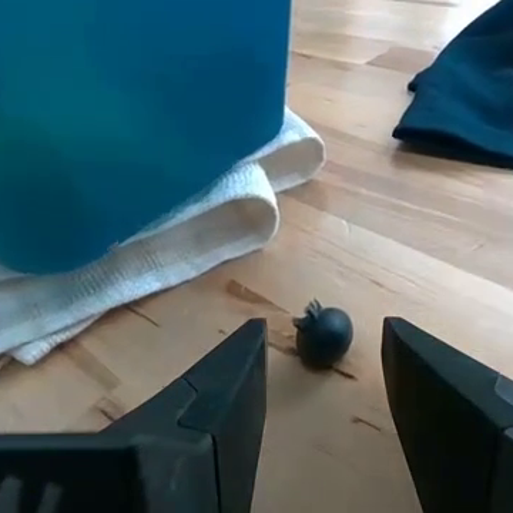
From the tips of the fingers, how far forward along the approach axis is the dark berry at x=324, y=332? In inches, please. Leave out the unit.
0.2
